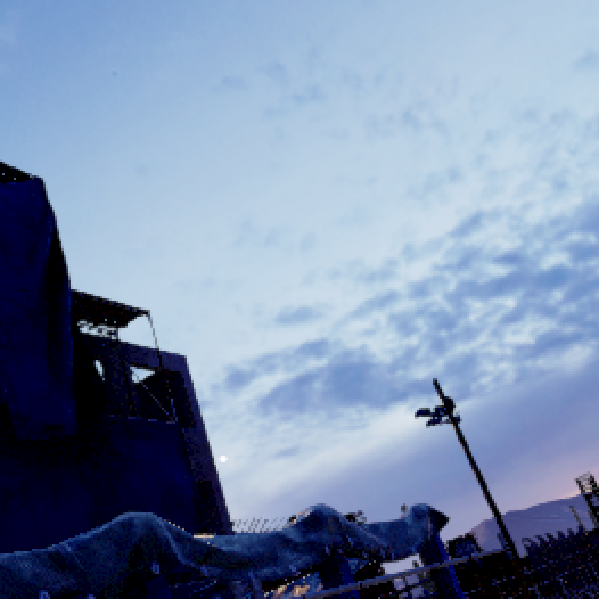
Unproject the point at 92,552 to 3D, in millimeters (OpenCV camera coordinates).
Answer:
(-883, 1035, 3220)

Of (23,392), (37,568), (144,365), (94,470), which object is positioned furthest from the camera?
(144,365)

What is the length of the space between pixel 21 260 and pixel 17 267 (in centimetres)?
36

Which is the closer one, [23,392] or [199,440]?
[23,392]

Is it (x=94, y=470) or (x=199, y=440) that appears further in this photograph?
(x=199, y=440)

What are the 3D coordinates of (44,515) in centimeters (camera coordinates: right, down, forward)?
(-575, 470, 1691)

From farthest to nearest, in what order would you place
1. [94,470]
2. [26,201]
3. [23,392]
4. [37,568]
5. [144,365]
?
1. [144,365]
2. [26,201]
3. [94,470]
4. [23,392]
5. [37,568]

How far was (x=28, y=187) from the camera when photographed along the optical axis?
21.5 meters

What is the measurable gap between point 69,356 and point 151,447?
384cm

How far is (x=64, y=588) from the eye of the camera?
118 inches

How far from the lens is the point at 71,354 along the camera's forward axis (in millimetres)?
19336

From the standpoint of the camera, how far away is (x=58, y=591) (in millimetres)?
2977

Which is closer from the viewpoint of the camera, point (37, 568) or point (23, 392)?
point (37, 568)

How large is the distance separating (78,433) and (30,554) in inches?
660

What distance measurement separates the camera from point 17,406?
1693 centimetres

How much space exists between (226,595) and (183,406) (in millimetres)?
23109

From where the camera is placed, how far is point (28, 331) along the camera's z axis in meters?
18.7

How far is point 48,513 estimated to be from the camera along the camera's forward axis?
55.9ft

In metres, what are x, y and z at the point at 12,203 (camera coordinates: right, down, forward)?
(-8.29, -2.82, 20.34)

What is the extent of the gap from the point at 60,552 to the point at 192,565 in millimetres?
742

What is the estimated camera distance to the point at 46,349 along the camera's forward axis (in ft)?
61.8

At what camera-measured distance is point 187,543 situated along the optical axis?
371 centimetres

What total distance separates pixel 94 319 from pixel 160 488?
19.9ft
